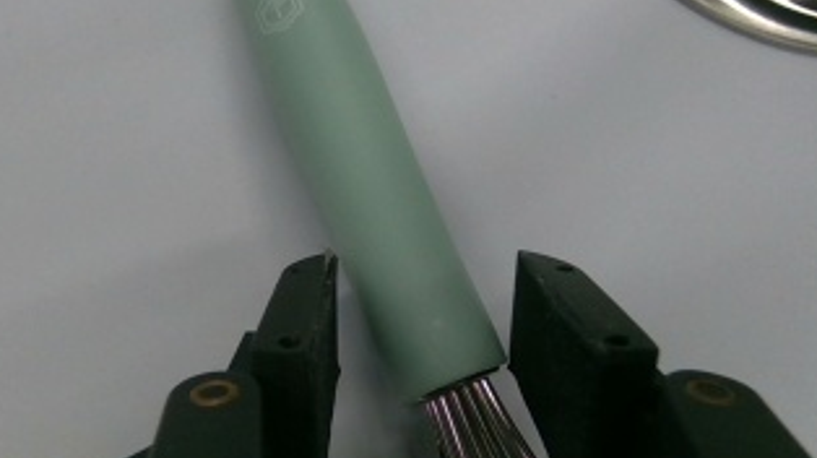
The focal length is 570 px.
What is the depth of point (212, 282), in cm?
12.8
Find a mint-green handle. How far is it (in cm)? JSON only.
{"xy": [430, 323], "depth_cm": 10.3}
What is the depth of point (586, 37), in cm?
14.7
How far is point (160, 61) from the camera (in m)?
0.140
